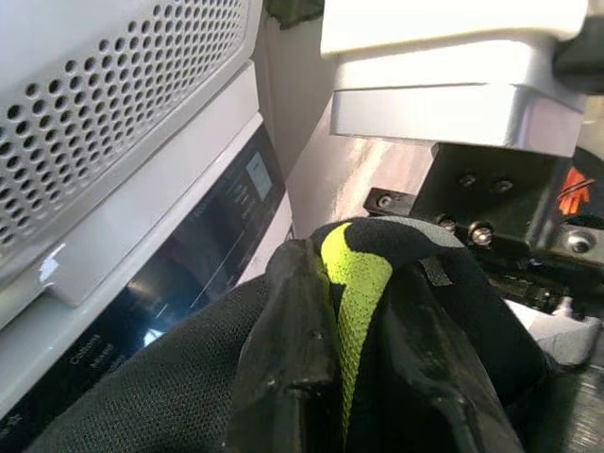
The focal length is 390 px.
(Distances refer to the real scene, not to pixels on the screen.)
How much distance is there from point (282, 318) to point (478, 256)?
0.069 meters

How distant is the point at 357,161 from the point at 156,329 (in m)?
0.237

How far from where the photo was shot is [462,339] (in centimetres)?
6.0

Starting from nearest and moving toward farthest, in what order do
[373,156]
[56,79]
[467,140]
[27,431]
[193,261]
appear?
[467,140] < [56,79] < [27,431] < [193,261] < [373,156]

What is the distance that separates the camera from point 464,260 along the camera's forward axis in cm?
8.3

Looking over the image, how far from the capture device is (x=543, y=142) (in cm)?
6.7

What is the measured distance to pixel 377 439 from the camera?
0.064 metres

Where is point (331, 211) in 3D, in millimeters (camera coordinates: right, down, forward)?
(31, -14, 440)

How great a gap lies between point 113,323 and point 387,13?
231 mm

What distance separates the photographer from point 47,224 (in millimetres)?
168

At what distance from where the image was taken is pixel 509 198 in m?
0.095

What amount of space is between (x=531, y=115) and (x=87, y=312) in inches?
9.10

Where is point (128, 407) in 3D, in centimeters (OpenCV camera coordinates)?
(-3.7, 3.8, 7.9)

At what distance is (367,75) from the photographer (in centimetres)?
7.2

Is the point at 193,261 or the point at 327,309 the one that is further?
the point at 193,261

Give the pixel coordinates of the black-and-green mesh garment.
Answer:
[354, 284]

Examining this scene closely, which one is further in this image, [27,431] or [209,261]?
[209,261]

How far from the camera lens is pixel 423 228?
0.255ft
